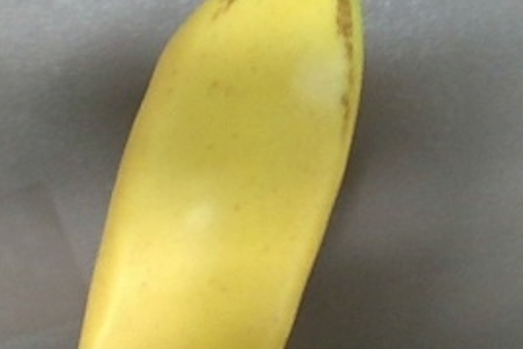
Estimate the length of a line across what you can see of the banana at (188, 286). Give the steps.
Real size ~ 3.4 cm
Endpoints: (96, 262), (295, 315)
Size in pixels = sqrt((295 - 96)**2 + (315 - 262)**2) = 206 px
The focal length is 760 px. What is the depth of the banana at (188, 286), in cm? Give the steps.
Distance = focal length * real size / size in pixels = 760 * 3.4 / 206 = 12.5 cm
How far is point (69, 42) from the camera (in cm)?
14.5
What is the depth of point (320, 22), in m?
0.11
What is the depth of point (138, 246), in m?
0.12
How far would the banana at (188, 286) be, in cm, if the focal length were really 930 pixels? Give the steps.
Distance = focal length * real size / size in pixels = 930 * 3.4 / 206 = 15.3 cm
